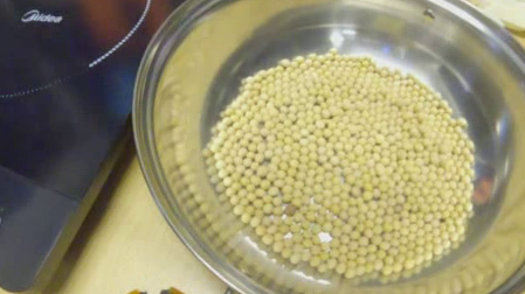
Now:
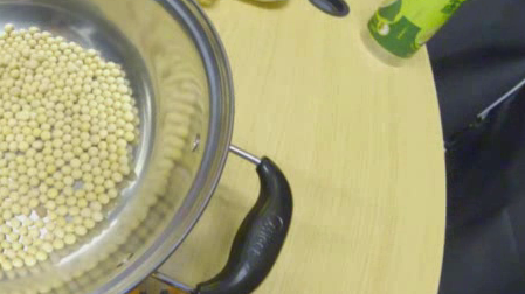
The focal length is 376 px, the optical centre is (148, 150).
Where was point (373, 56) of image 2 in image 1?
out of view
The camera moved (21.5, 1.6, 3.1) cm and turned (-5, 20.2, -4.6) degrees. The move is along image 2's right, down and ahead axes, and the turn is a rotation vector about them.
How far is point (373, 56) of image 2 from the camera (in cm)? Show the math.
Same point in image 1: out of view, so can't triangulate
Estimated depth: about 32.6 cm
